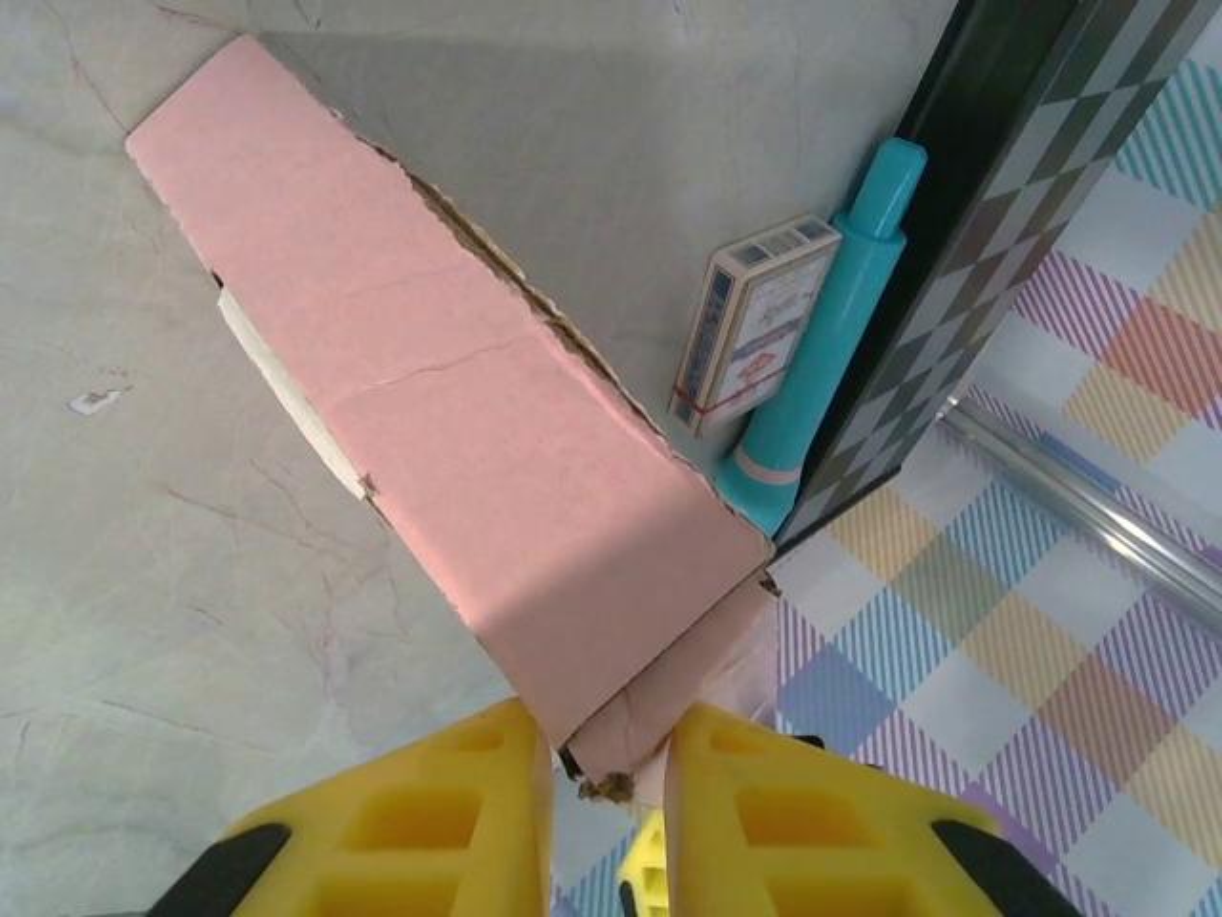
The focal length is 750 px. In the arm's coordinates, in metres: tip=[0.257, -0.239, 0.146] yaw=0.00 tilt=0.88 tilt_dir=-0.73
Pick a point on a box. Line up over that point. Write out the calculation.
Box: pixel (480, 423)
Where the gripper would land: (163, 238)
Offset right in the picture ≈ 0.010 m
Offset up in the picture ≈ 0.023 m (measured in the arm's xy plane; from this camera angle, the point appears below the landing spot)
Picture right, in the arm's axes = (cos(yaw), sin(yaw)) = (cos(0.00), sin(0.00)) = (1.000, 0.000)
Picture up, in the arm's axes = (-sin(yaw), cos(yaw)) = (0.000, 1.000)
Move = offset right × picture right + offset up × picture up = 0.010 × (1.000, 0.000) + 0.023 × (0.000, 1.000) = (0.010, 0.023) m
Target = tip + move = (0.257, -0.239) + (0.010, 0.023) = (0.267, -0.216) m
Length of the move = √(0.010² + 0.023²) = 0.025 m
Lined up to begin with (within 0.02 m)? 0.025 ≥ 0.02, so no
